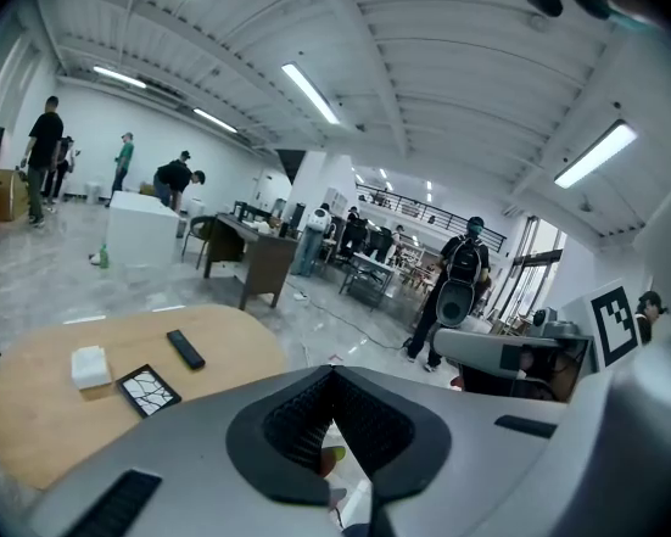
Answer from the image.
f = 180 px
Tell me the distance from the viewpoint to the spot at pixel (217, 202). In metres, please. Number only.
4.6
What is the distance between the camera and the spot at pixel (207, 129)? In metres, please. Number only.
3.6
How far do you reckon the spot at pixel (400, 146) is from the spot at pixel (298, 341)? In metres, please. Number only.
3.0
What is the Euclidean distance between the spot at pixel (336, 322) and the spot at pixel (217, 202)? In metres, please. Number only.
5.0
